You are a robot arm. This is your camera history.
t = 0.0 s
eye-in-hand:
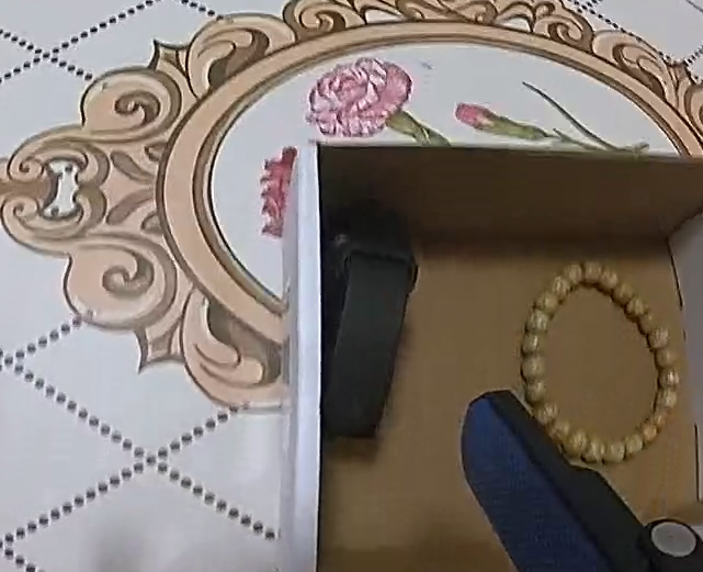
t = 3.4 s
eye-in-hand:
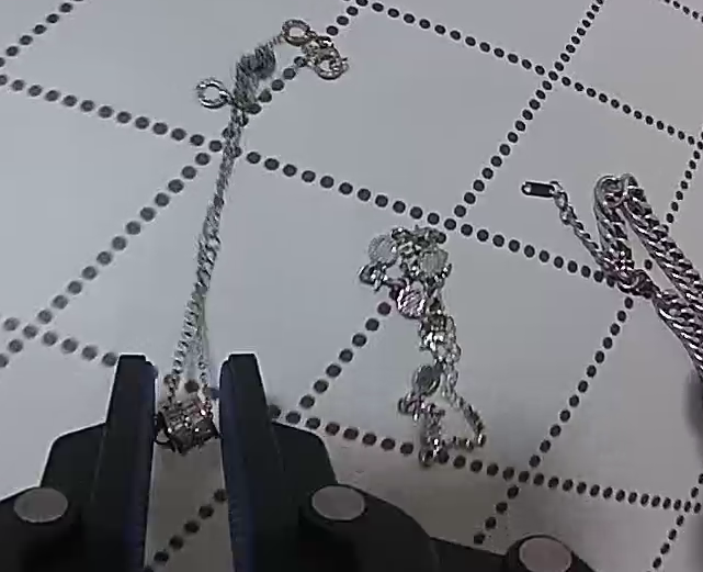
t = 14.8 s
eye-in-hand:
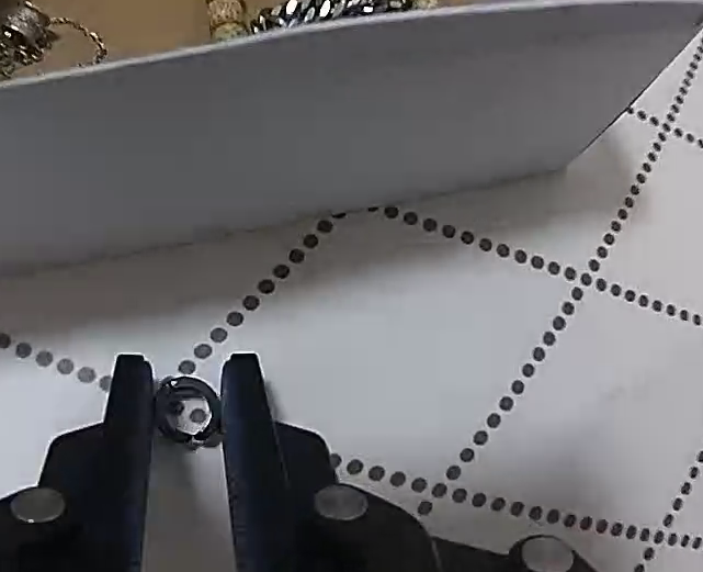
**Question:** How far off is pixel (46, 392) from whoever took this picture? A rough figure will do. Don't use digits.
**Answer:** Thirteen centimetres.

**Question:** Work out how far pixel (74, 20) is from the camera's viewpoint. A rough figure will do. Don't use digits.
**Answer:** Fifteen centimetres.

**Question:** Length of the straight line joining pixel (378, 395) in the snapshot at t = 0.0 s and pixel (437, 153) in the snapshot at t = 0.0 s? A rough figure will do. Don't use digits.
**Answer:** Seven centimetres.

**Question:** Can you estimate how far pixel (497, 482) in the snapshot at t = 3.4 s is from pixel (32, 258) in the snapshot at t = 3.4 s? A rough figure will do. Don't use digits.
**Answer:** Thirteen centimetres.

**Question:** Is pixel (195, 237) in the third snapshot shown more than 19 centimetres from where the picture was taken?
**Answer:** No.

